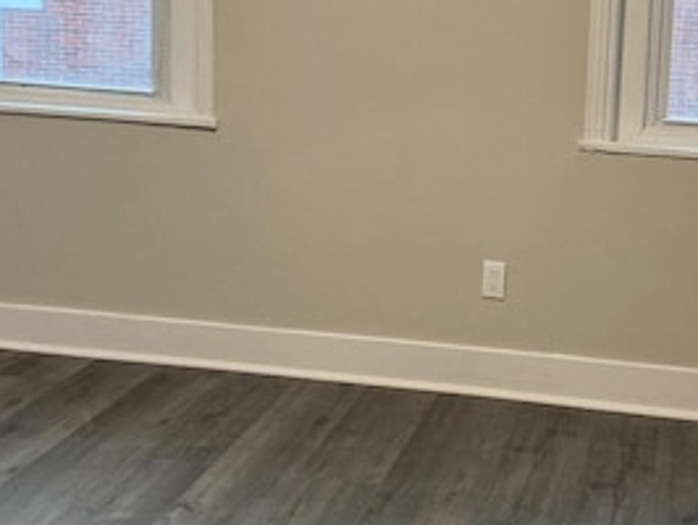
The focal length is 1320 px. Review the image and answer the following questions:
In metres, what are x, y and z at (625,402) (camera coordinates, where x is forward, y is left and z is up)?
(3.99, -0.84, -0.42)

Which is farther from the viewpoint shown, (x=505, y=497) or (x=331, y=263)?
(x=331, y=263)

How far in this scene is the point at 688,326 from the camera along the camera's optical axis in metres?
3.90

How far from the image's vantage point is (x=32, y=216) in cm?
441

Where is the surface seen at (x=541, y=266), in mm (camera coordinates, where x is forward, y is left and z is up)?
(3995, -586, -12)

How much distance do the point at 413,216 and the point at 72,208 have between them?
3.74ft

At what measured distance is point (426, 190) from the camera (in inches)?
159

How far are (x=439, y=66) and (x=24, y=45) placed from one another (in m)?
1.39

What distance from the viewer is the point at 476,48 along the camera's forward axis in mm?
3908

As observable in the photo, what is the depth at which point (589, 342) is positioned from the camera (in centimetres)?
400

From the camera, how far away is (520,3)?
3.84m

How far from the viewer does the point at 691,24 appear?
12.5 ft

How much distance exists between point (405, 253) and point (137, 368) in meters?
0.95

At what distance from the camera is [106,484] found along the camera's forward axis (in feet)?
11.2

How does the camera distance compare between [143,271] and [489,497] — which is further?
[143,271]

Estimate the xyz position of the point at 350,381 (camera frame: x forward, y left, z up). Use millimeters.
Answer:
(4193, -6, -375)

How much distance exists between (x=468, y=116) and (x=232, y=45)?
0.77m

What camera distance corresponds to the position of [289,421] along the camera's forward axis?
3.86 metres

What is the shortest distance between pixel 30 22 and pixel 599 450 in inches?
88.8

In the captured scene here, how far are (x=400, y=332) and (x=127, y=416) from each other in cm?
88

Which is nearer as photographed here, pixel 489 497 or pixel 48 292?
pixel 489 497
